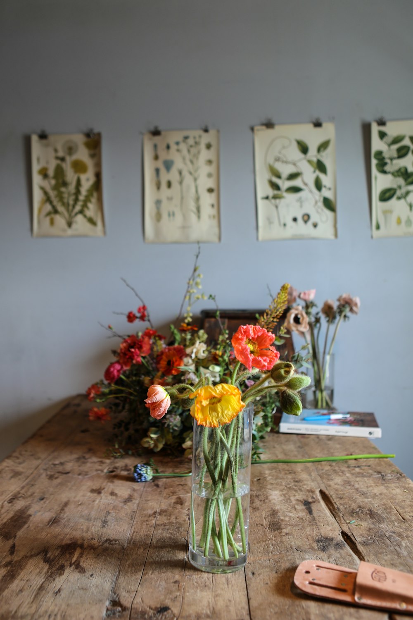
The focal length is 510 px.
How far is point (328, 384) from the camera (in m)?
1.84
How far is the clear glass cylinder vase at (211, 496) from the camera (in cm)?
86.3
